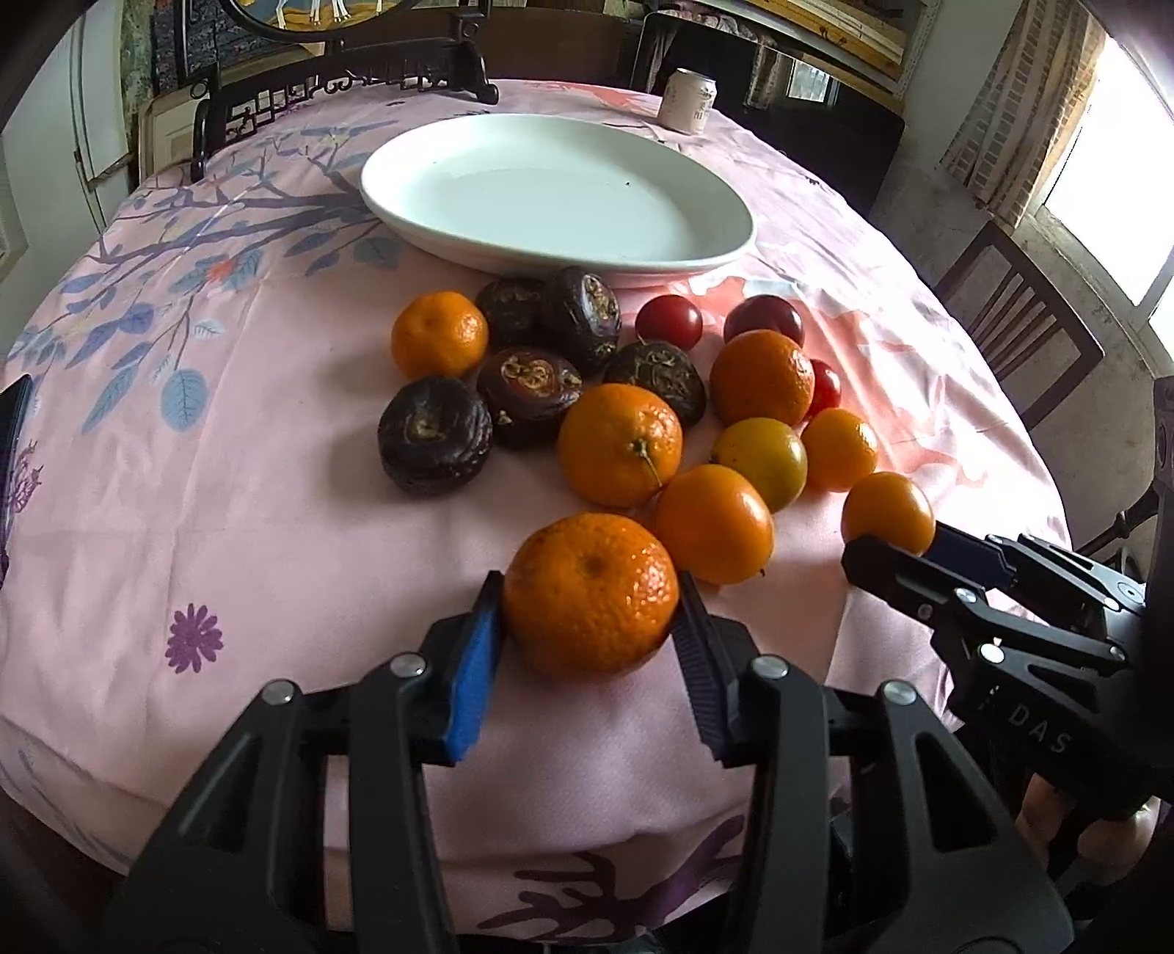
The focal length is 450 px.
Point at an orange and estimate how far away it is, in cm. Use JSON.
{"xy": [588, 601], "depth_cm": 9.6}
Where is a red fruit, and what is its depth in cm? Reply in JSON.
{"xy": [772, 312], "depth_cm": 18.9}
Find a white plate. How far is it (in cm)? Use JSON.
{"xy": [511, 194], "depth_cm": 26.0}
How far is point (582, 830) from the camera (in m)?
0.088
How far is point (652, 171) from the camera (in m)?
0.307
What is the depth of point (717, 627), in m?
0.090
